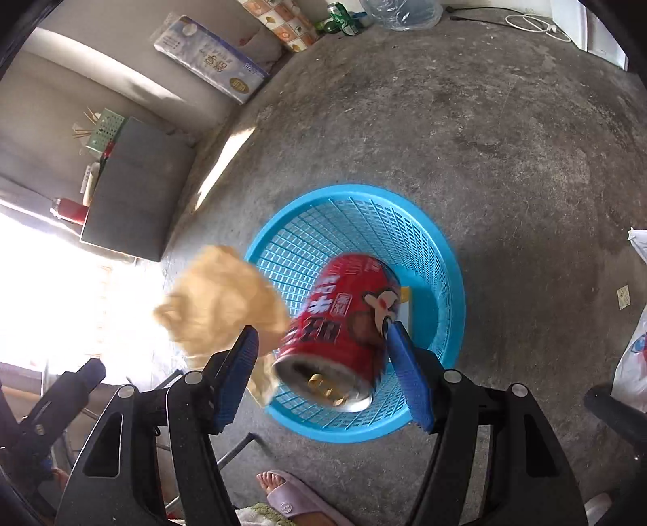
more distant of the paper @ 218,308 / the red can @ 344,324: The paper.
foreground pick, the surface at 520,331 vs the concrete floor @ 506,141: The surface at 520,331.
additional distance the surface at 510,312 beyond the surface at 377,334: 17 centimeters.
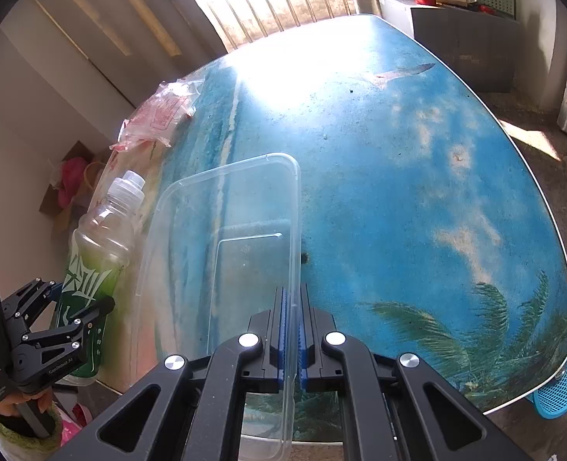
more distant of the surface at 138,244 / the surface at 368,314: The surface at 138,244.
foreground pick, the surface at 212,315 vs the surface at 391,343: The surface at 391,343.
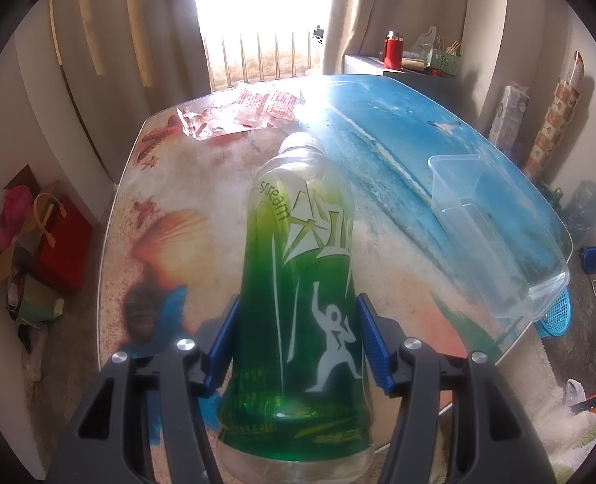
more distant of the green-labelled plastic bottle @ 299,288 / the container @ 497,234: The container.
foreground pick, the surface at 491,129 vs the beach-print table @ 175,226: The beach-print table @ 175,226.
